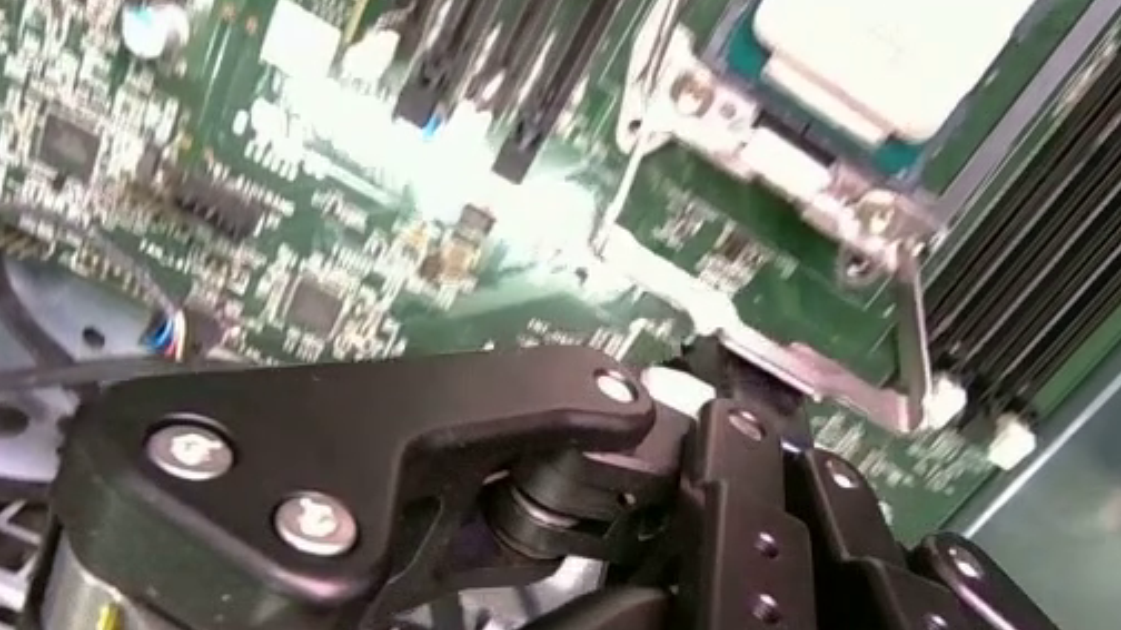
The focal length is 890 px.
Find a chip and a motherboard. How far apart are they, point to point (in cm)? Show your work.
Chip: pixel (65, 145), depth ≈ 18.6 cm
Motherboard: pixel (897, 150), depth ≈ 17.8 cm
Difference across the image ≈ 17.6 cm
Depth difference = 18.6 − 17.8 = 0.8 cm
Total distance = √(difference across the image² + depth difference²) = √(17.6² + 0.8²) = 17.6 cm
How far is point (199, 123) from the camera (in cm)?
18.4
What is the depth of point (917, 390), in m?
0.191
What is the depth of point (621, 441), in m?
0.114
